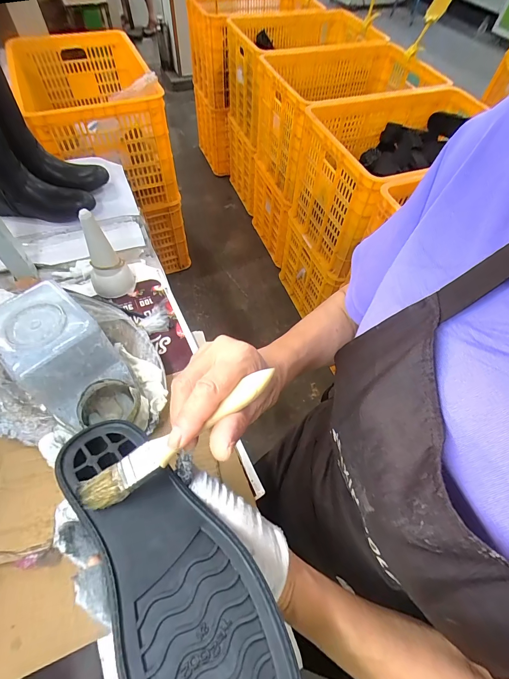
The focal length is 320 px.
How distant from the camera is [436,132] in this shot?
3.864ft

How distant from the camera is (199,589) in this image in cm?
18.8

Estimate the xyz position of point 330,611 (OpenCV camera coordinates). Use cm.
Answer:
(5.5, 19.6, 23.2)

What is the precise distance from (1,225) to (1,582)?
475 millimetres

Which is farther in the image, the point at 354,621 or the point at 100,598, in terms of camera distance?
the point at 354,621

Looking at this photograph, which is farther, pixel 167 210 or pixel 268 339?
pixel 268 339

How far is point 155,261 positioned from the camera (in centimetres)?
62.2

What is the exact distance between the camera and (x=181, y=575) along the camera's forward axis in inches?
7.55

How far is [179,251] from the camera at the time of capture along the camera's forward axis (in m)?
1.593

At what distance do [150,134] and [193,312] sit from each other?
726 millimetres

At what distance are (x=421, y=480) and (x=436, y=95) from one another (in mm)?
1475

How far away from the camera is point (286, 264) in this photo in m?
1.568

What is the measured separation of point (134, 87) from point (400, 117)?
911mm

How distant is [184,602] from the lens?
0.183 meters

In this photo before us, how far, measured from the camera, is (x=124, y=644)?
163mm

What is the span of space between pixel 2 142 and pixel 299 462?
729 millimetres

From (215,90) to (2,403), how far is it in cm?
180.8

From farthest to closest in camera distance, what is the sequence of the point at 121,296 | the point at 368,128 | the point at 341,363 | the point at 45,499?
the point at 368,128, the point at 121,296, the point at 45,499, the point at 341,363

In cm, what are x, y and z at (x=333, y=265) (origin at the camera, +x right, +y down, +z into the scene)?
(27.8, -26.0, 112.9)

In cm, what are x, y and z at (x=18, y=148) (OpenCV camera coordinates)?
(-45.1, -36.4, 61.5)

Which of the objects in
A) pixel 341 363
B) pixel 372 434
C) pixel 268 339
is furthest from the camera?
pixel 268 339

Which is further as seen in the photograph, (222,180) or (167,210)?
(222,180)

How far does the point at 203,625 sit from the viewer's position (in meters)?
0.176
